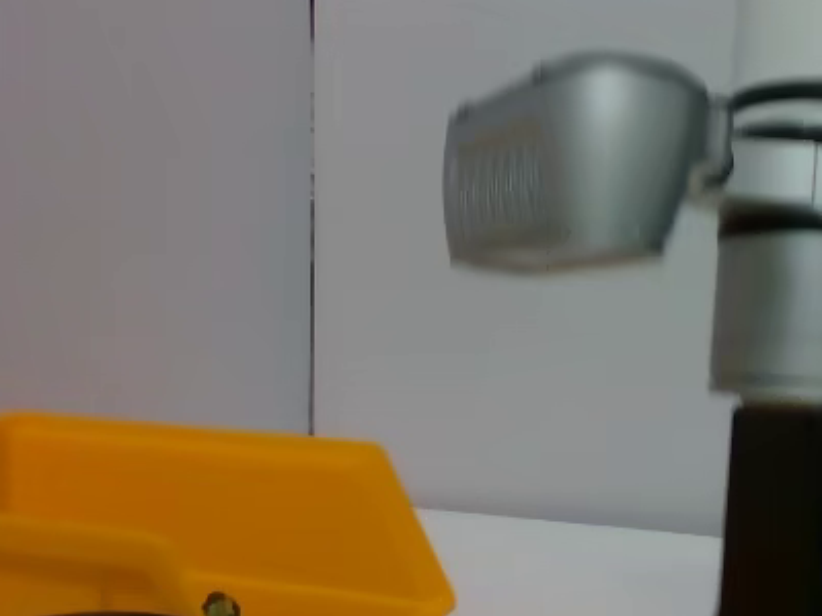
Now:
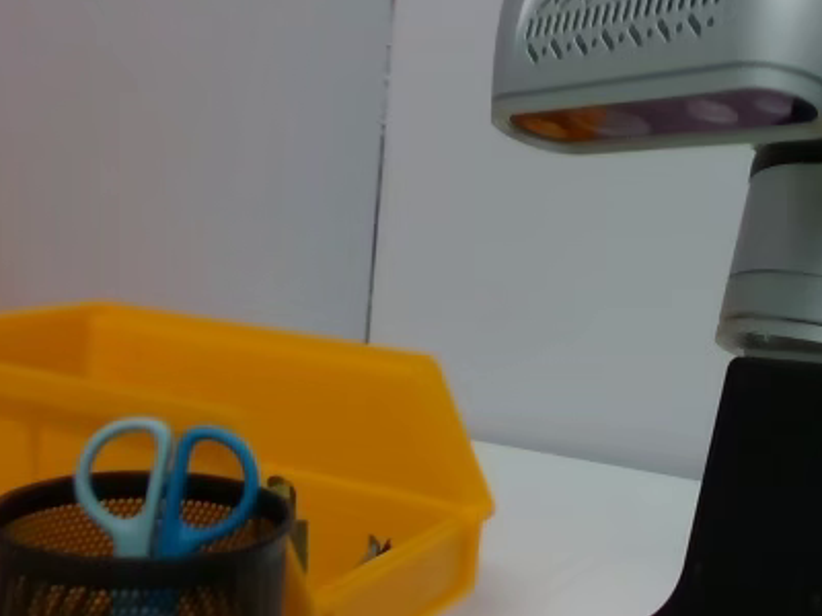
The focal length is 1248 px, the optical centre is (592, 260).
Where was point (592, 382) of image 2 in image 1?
[549, 438]
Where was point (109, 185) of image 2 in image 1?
[19, 283]
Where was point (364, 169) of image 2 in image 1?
[295, 235]
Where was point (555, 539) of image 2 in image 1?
[523, 614]
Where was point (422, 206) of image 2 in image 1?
[358, 269]
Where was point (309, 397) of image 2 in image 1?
[247, 498]
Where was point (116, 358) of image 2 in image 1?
[36, 471]
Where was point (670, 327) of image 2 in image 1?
[625, 374]
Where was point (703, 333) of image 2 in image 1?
[659, 378]
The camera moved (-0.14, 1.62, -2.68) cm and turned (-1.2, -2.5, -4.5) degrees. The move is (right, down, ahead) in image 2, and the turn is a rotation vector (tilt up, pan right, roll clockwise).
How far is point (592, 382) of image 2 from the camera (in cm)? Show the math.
Match in image 1: (549, 438)
Lens distortion: small
Corrected for the turn = (549, 438) rotated by (1.2, 2.5, 4.5) degrees = (591, 410)
Disparity in y = 410 - 382 = 28 px
Pixels from centre = 410 - 260 = 150 px
Depth = (focal length · move down - pixels from centre · move ahead) / disparity = (1248 · 1.62 - 150 · (-2.68)) / 28 = (2021.76 - (-402)) / 28 = 2423.76 / 28 = 86.6 cm
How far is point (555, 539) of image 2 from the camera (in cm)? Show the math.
Match in image 1: (523, 614)
Lens distortion: small
Corrected for the turn = (523, 614) rotated by (1.2, 2.5, 4.5) degrees = (551, 581)
Disparity in y = 581 - 539 = 42 px
Pixels from centre = 581 - 260 = 321 px
Depth = (focal length · move down - pixels from centre · move ahead) / disparity = (1248 · 1.62 - 321 · (-2.68)) / 42 = (2021.76 - (-860.28)) / 42 = 2882.04 / 42 = 68.6 cm
